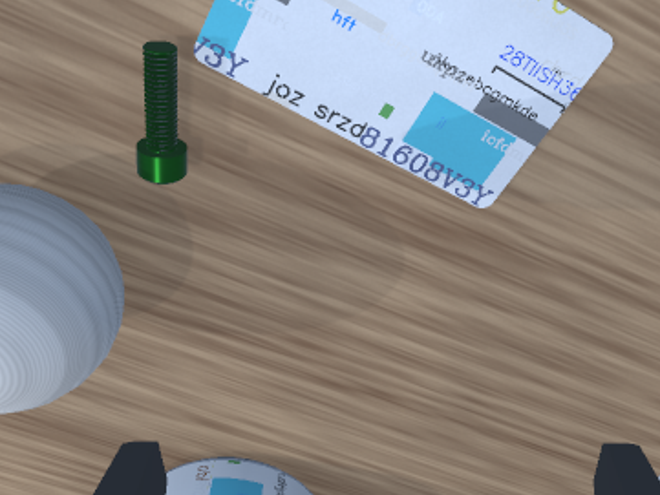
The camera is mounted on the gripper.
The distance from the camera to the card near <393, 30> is 17.8 centimeters.
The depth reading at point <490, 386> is 24.1 centimeters.
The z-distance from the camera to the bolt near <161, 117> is 18.4 centimeters.
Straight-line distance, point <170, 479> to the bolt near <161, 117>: 13.4 centimeters.
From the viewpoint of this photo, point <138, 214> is 21.1 centimeters away.
